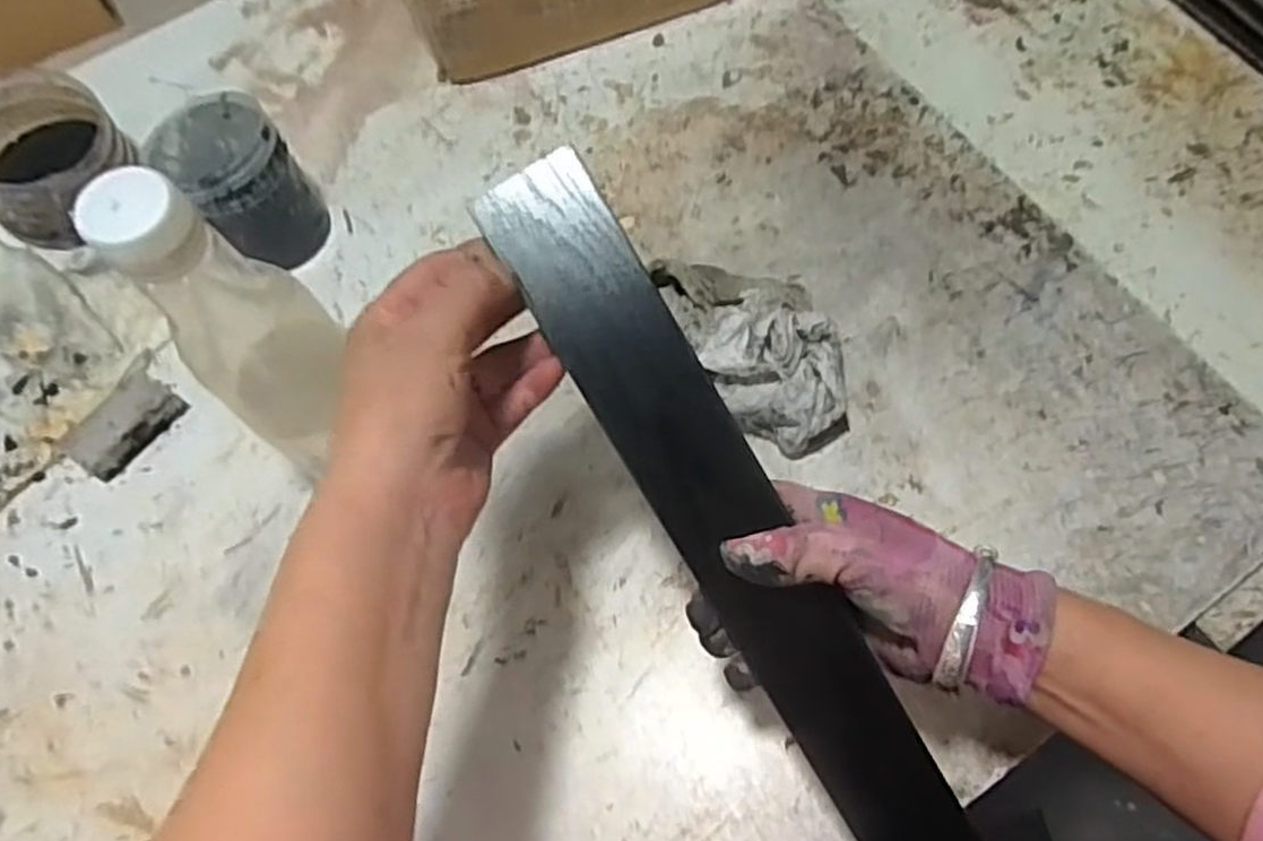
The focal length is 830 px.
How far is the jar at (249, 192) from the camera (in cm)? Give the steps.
Opposite edges: (178, 108), (323, 248)
Real size ≈ 13.5 cm
Size in pixels = √((323 - 178)² + (248 - 108)²) = 202 px
Distance = focal length · real size / size in pixels = 830 · 13.5 / 202 = 55.5 cm
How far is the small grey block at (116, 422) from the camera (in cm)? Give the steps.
Opposite edges: (166, 384), (83, 470)
Real size ≈ 7.8 cm
Size in pixels = √((166 - 83)² + (470 - 384)²) = 120 px
Distance = focal length · real size / size in pixels = 830 · 7.8 / 120 = 54.0 cm
